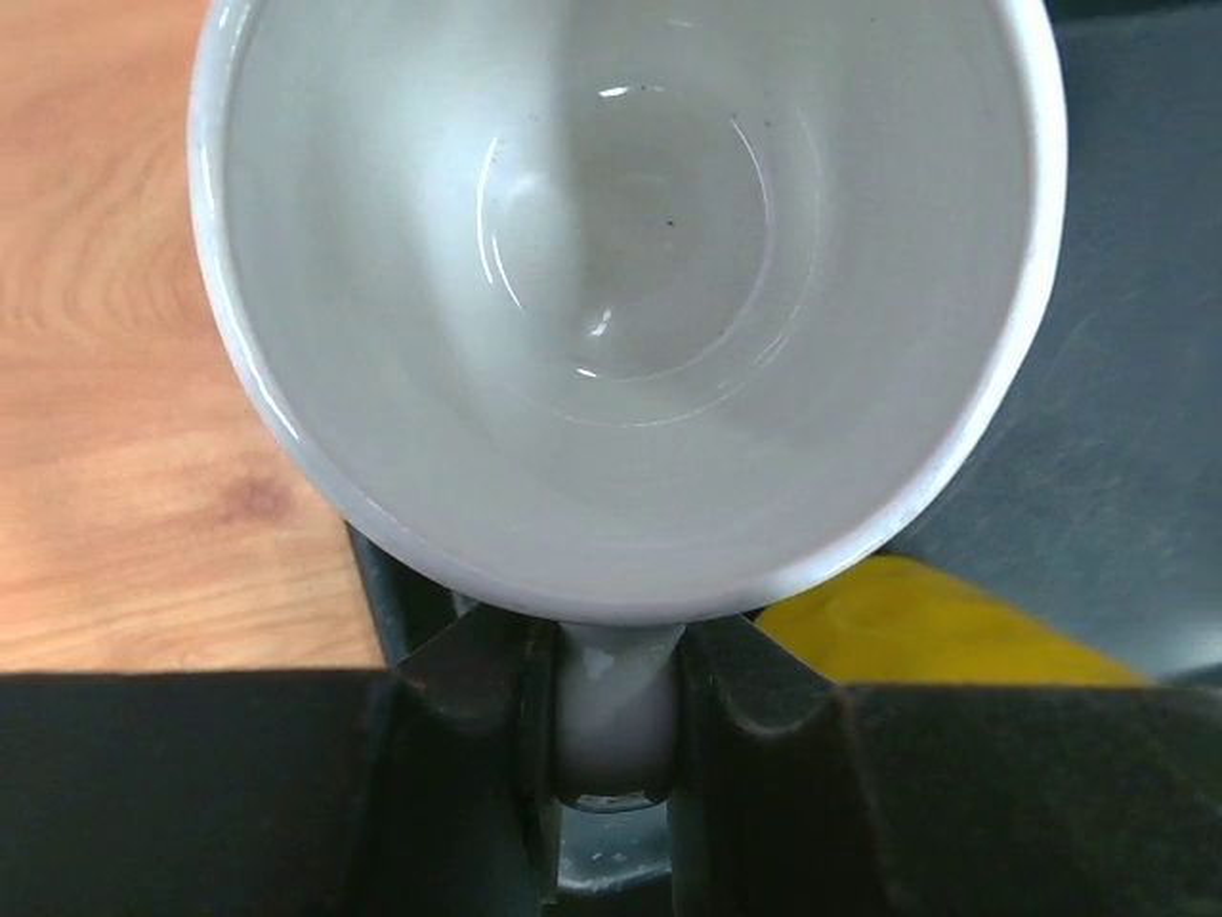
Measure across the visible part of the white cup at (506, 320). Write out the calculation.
Physical span ≈ 8.0 cm
Opposite edges: (218, 320), (1037, 320)
Span in the image = 1037 − 218 = 819 px
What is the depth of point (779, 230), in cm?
12.1
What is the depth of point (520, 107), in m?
0.119
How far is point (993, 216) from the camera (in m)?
0.076
